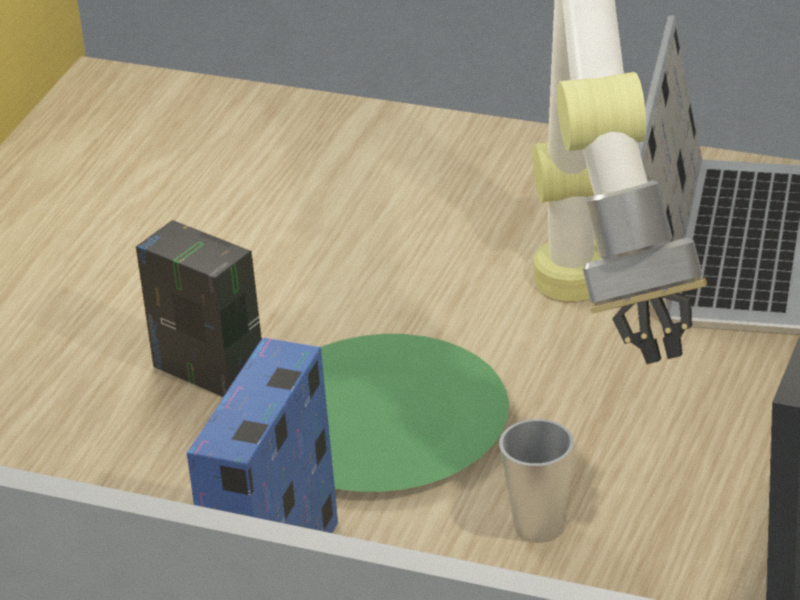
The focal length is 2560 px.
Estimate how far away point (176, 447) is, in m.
2.563
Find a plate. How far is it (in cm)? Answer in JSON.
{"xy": [408, 410], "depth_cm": 258.2}
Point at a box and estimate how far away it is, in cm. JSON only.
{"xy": [270, 442], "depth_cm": 224.4}
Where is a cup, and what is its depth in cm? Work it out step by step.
Pixel: (537, 477)
Opposite edges: (536, 419), (536, 542)
Apparent size = 542 − 419 = 123 px
Actual size ≈ 11.6 cm
Distance = focal length × actual size ÷ apparent size = 2560 × 11.6 ÷ 123 = 241.4 cm
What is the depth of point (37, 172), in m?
2.996
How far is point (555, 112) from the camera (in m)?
2.574
